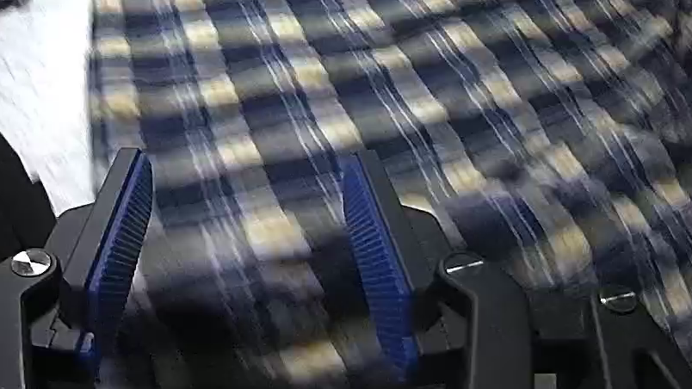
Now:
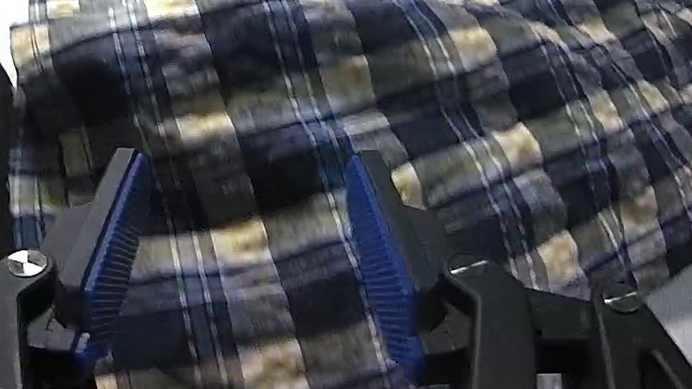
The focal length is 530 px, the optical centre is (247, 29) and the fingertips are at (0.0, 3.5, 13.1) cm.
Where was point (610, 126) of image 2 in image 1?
[682, 313]
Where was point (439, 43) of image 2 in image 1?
[538, 252]
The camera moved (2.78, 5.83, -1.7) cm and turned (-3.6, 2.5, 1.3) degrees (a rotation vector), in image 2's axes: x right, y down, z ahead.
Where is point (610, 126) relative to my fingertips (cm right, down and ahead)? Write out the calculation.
Same point in image 1: (682, 313)
Lens distortion: too large to triangulate
Depth ≈ 16.2 cm
Right of the camera ≈ 13.6 cm
Down from the camera ≈ 3.7 cm
From the fingertips = (right, down, depth) - fingertips = (13.6, 3.7, 16.2) - (0.0, 3.5, 13.1) = (13.6, 0.2, 3.1) cm
Between the fingers? no
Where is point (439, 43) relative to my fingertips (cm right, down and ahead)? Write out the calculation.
Same point in image 1: (538, 252)
Lens distortion: too large to triangulate
Depth ≈ 17.2 cm
Right of the camera ≈ 6.5 cm
Down from the camera ≈ 0.5 cm
From the fingertips = (right, down, depth) - fingertips = (6.5, 0.5, 17.2) - (0.0, 3.5, 13.1) = (6.5, -3.0, 4.1) cm
Between the fingers? no
